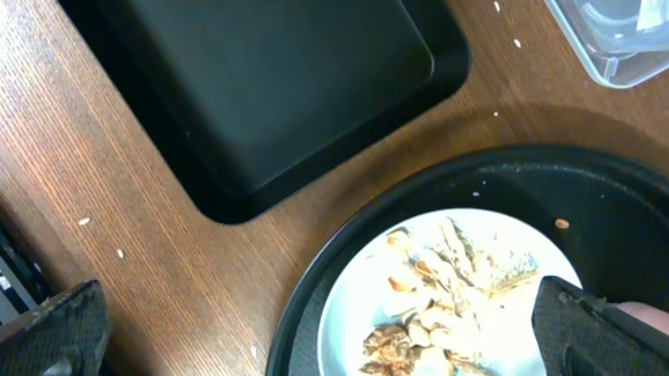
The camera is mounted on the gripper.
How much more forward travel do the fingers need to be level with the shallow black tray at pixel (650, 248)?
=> 182 mm
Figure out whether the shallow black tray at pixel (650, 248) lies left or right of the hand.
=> Right
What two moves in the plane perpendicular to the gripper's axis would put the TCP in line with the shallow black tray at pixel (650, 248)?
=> Right: 237 mm / down: 133 mm
